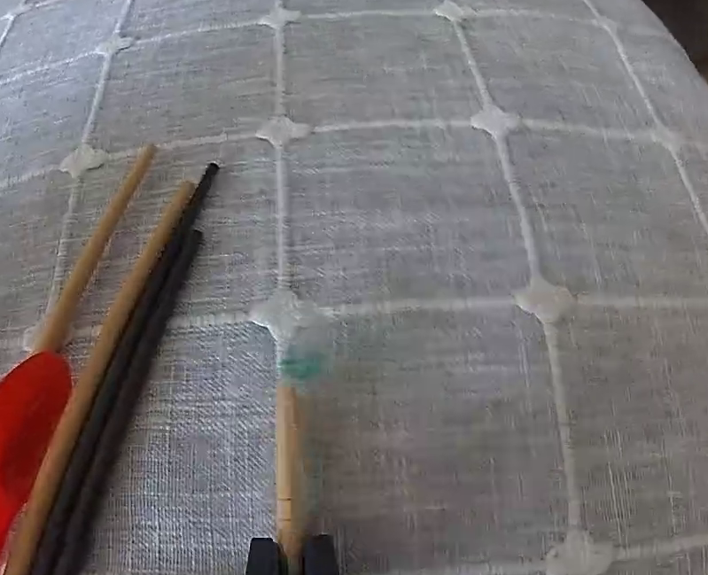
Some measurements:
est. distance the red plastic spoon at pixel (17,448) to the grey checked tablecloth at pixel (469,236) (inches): 5.4
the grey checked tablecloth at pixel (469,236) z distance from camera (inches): 6.2
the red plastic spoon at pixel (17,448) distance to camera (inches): 4.7
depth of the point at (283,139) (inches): 6.9
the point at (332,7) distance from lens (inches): 8.4
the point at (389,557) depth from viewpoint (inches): 4.5
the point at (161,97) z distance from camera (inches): 7.5
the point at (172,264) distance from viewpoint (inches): 6.0
